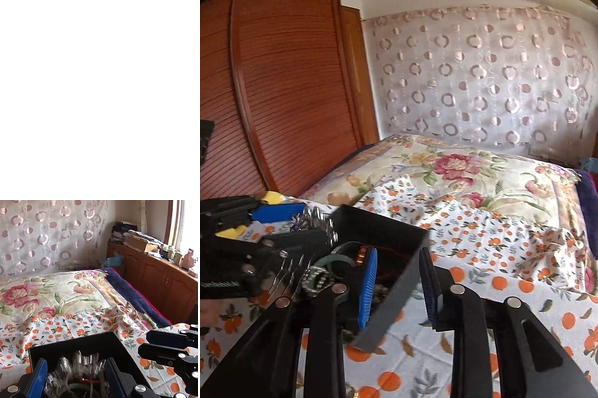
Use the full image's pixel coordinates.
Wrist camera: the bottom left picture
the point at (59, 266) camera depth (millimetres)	1972
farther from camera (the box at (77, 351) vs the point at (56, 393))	box at (77, 351)
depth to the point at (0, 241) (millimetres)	1368
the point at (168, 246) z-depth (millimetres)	1606
